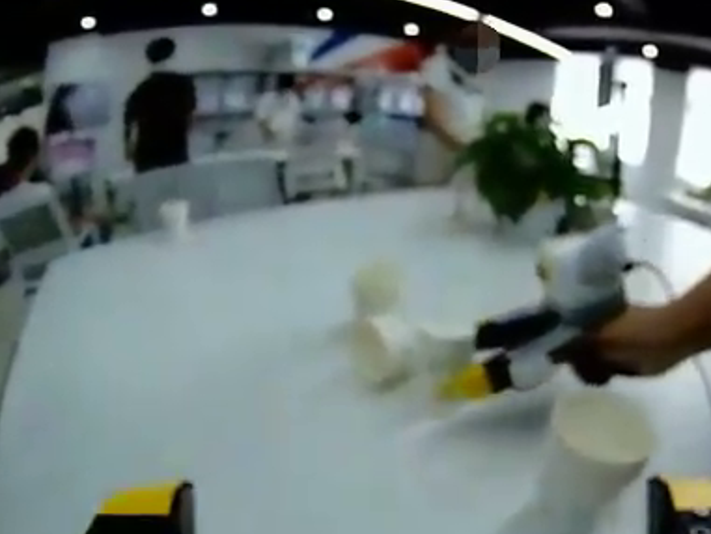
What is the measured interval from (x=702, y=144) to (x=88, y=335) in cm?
660.4

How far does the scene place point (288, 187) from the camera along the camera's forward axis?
1351mm

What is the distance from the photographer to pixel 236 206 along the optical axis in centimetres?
125.8

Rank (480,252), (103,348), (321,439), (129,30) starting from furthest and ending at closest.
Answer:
(129,30) → (480,252) → (103,348) → (321,439)

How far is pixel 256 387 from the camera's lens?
0.398 m

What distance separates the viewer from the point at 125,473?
27.4 cm

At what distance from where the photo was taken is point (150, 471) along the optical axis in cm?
28.0

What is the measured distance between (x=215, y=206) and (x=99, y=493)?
107.4cm

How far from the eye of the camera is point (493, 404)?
36.1 cm

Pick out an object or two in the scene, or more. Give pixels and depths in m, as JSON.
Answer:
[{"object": "loose cups", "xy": [398, 346], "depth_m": 0.369}, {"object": "potted plant", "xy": [519, 165], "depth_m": 0.845}]

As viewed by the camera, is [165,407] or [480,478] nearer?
[480,478]

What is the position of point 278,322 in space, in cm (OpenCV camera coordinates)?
(-10.5, 7.3, 53.3)

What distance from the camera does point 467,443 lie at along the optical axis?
1.029ft

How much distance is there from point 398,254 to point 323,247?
6.34 inches

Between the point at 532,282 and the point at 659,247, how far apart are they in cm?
67.6

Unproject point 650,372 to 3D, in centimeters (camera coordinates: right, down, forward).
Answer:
(26.9, 9.1, 28.3)

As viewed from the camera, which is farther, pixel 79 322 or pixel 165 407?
pixel 79 322

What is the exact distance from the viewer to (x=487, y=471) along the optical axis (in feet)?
0.918
